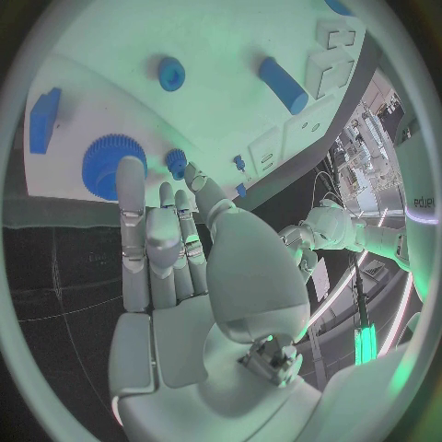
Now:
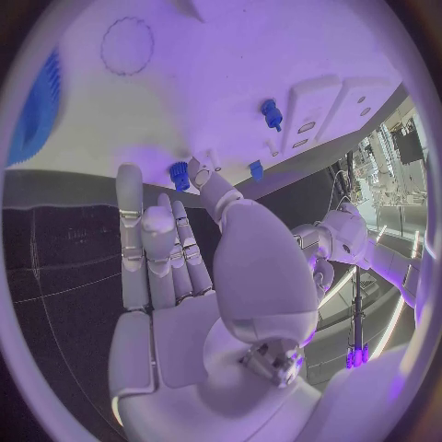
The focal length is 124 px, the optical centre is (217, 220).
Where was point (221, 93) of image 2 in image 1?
[211, 162]
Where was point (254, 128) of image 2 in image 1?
[232, 169]
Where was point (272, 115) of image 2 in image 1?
[239, 164]
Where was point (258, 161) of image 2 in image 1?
[241, 184]
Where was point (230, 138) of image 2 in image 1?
[219, 178]
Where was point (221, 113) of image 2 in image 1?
[212, 169]
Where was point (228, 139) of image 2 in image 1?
[218, 178]
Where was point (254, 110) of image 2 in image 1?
[229, 162]
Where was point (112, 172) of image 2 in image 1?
[154, 204]
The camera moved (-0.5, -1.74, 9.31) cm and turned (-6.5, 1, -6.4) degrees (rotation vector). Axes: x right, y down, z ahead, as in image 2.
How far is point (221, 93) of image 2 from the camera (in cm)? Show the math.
Same point in image 1: (211, 162)
Lens distortion: too large to triangulate
Estimated depth ≈ 6.5 cm
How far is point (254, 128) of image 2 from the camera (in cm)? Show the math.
Same point in image 1: (232, 169)
Lens distortion: too large to triangulate
Estimated depth ≈ 10.9 cm
